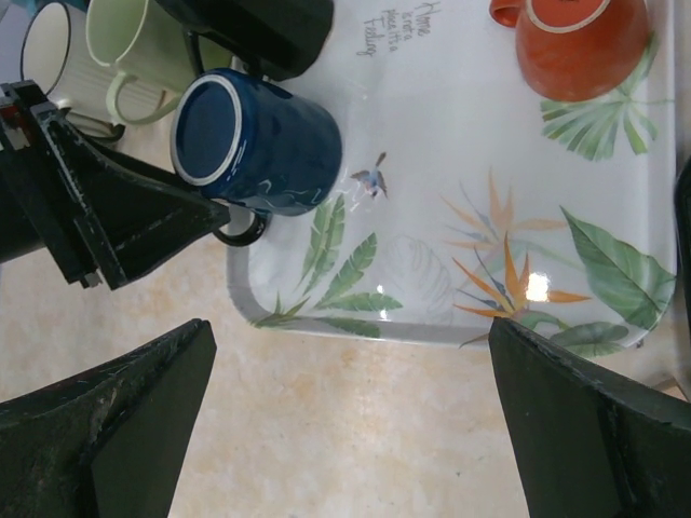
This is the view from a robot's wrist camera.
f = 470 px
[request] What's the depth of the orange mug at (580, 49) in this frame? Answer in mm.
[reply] The orange mug at (580, 49) sits about 216 mm away.
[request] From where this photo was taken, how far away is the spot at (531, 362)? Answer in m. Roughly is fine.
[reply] The spot at (531, 362) sits about 0.11 m away.
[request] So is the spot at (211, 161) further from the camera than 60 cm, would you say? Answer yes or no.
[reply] No
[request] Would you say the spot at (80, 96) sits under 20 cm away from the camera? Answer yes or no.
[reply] No
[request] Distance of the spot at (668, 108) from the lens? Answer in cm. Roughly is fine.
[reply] Around 22 cm.
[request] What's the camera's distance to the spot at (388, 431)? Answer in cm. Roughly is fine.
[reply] Close to 31 cm.
